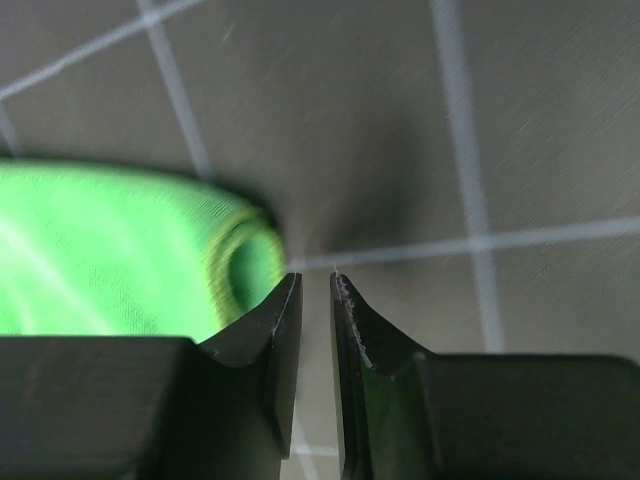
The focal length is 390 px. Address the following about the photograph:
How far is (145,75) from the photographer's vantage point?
160mm

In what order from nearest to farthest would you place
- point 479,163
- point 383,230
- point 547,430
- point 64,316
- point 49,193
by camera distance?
point 547,430 → point 479,163 → point 383,230 → point 49,193 → point 64,316

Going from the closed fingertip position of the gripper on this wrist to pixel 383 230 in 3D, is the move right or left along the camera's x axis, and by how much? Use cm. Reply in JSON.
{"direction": "right", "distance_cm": 2.6}

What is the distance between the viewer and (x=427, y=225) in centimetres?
14.3

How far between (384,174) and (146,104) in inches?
4.14

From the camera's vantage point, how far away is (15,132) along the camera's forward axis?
0.645 feet

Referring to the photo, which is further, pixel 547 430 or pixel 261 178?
pixel 261 178

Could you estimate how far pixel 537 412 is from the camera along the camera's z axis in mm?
31

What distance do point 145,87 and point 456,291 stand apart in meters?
0.15

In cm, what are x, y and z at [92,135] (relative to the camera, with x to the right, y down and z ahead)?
(-10.7, -4.8, 18.1)

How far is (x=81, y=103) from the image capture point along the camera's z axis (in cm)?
17.6

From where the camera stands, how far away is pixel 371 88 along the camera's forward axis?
13.2 centimetres

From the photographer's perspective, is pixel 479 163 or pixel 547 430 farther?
pixel 479 163

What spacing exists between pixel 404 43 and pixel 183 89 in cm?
8.8

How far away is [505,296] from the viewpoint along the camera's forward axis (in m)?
0.14

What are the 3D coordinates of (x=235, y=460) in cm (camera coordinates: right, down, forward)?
(-1.4, 3.5, 6.1)

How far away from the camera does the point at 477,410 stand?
0.03 metres

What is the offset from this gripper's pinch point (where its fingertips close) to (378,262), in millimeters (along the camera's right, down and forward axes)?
(25, -9, 6)

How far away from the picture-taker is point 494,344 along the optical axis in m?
0.15

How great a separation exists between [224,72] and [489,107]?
0.315 ft

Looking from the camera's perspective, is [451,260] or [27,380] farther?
[451,260]

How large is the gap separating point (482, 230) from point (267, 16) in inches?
4.17

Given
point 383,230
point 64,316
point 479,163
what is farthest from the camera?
point 64,316

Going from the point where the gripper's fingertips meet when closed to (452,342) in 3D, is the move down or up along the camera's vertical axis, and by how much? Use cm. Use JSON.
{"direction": "down", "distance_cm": 2.4}

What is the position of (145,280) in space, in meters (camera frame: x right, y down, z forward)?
(-0.081, 0.019, 0.180)

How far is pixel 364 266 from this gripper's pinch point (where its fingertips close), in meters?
0.02

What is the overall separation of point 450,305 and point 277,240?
0.07 meters
